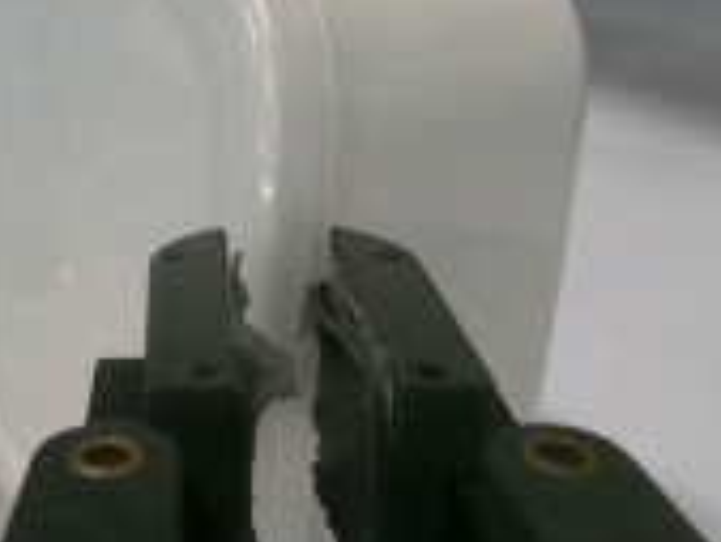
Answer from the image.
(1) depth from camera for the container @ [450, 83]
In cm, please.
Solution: 13.2 cm
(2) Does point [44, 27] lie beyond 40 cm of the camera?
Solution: nope
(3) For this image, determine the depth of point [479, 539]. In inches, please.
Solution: 2.9 in
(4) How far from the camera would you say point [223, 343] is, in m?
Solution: 0.081 m
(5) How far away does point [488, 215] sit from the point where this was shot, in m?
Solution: 0.152 m
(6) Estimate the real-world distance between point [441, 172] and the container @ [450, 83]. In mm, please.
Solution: 13 mm
